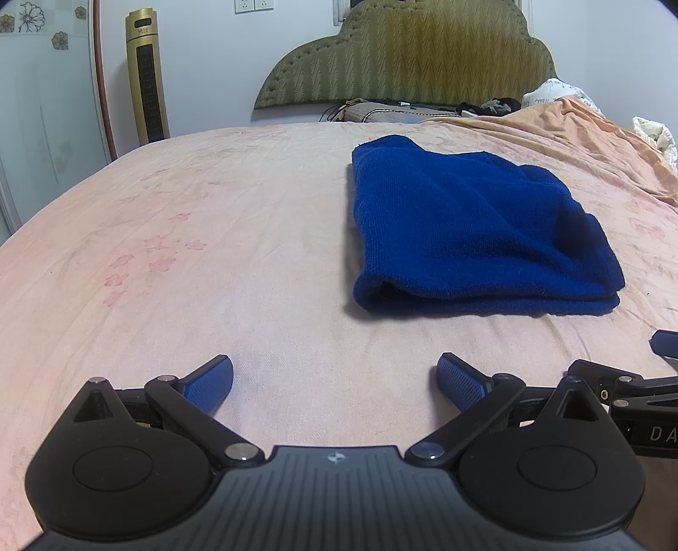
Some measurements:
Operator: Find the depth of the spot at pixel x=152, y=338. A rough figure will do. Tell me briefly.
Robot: Around 158 millimeters.
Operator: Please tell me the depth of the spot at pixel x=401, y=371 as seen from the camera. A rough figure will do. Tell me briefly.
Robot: About 146 millimeters.
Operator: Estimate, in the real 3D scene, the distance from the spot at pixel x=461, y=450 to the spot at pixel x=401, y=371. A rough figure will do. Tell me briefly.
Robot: Somewhere around 85 millimeters.
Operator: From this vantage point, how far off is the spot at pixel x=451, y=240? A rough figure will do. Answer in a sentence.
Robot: The spot at pixel x=451, y=240 sits about 192 millimeters away.
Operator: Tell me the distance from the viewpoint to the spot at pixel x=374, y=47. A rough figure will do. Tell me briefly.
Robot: Looks like 1155 millimeters.
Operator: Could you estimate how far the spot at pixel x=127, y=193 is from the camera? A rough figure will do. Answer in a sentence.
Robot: The spot at pixel x=127, y=193 sits about 350 millimeters away.
